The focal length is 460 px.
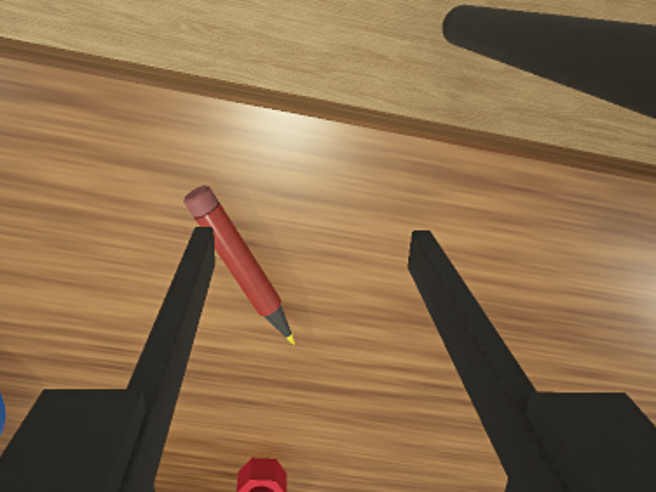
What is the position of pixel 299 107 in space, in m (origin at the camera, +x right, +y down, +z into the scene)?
(-0.013, -0.059, 0.184)

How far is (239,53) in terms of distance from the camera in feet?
3.316

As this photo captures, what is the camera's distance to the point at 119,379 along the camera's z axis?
0.251 metres

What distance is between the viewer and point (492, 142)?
20.4 centimetres

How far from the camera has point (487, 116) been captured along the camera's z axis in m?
1.138

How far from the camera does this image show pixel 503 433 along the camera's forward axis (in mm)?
93

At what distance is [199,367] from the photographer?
0.250m

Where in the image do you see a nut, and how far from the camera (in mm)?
(262, 477), 279 mm

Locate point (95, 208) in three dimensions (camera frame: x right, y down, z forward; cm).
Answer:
(-10.6, -1.7, 19.7)

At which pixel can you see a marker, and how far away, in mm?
(238,257), 201 mm

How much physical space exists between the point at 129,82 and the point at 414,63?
1002 mm

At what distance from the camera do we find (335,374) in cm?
25.8

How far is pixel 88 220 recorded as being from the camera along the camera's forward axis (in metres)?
0.200
